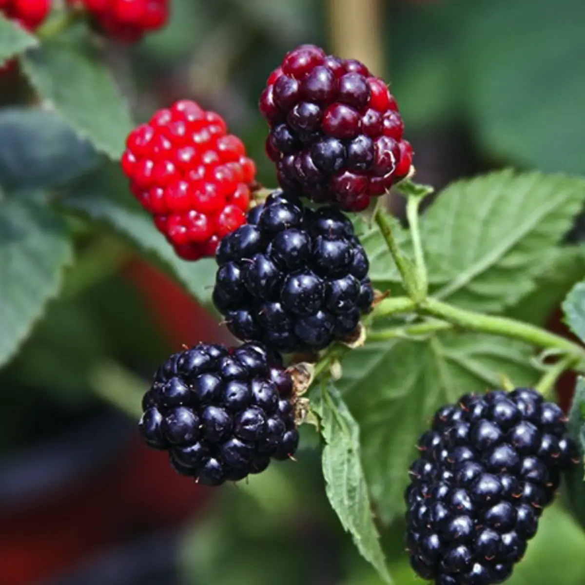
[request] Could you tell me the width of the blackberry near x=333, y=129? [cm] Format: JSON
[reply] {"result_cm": 2.2}
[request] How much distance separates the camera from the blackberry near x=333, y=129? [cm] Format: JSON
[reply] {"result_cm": 20.2}
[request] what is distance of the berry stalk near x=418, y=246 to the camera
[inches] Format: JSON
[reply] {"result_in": 8.8}
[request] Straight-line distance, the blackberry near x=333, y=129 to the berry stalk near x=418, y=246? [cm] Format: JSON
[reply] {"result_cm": 2.9}
